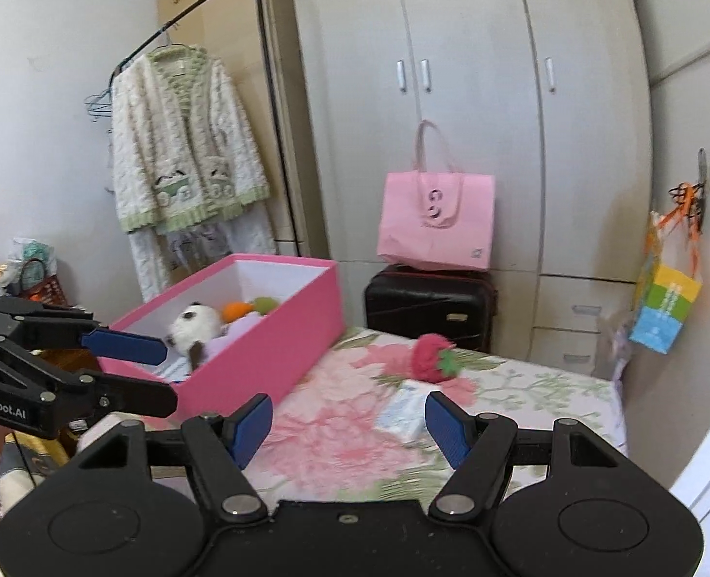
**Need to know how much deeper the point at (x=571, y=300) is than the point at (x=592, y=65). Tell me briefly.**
12.1 inches.

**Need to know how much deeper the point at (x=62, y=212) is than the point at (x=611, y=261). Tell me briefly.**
10.7 inches.

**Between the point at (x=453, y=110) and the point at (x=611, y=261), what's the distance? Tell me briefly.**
Straight line: 25.2 inches.

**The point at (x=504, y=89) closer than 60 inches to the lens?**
yes

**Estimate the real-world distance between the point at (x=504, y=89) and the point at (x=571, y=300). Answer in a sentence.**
I'd say 26.0 inches.

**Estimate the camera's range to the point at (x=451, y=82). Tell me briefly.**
About 34.5 inches.

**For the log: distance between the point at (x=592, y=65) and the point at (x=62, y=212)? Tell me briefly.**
About 77.5 inches apart.

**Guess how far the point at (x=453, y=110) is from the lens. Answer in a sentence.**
That's 35.9 inches.

